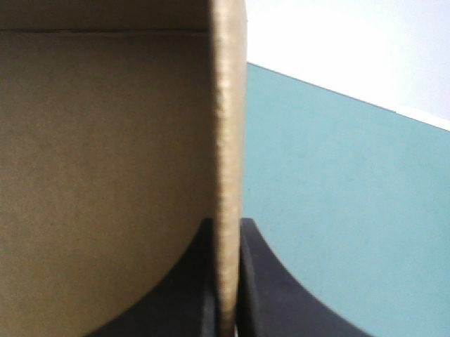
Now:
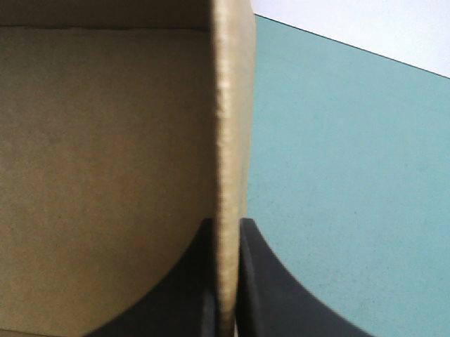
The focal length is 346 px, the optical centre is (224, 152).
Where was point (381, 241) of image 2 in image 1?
[264, 210]
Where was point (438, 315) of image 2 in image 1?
[306, 264]
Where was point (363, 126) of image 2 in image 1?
[253, 125]
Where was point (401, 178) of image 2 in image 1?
[280, 164]
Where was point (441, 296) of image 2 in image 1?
[308, 250]
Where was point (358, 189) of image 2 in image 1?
[248, 172]
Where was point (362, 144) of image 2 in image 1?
[252, 139]
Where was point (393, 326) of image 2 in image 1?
hidden
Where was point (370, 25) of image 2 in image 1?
[261, 50]
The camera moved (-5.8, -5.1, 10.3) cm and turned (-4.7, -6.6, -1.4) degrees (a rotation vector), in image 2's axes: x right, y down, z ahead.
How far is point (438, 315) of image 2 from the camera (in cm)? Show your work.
Same point in image 1: (306, 264)
Lens distortion: small
With the camera's turn undone = (306, 264) rotated by (4.7, 6.6, 1.4) degrees = (345, 239)
Disparity in x = 345 - 438 = -93 px
Pixels from centre = 345 - 224 = 121 px
Depth = (focal length * move right - pixels from centre * move ahead) / disparity = (346 * (-5.8) - 121 * 10.3) / (-93) = (-2006.8 - 1246.3) / (-93) = -3253.1 / (-93) = 35.0 cm
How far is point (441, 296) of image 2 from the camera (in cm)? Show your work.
Same point in image 1: (308, 250)
Lens distortion: small
With the camera's turn undone = (308, 250) rotated by (4.7, 6.6, 1.4) degrees = (347, 225)
Disparity in x = 347 - 441 = -94 px
Pixels from centre = 347 - 224 = 123 px
Depth = (focal length * move right - pixels from centre * move ahead) / disparity = (346 * (-5.8) - 123 * 10.3) / (-94) = (-2006.8 - 1266.9) / (-94) = -3273.7 / (-94) = 34.8 cm
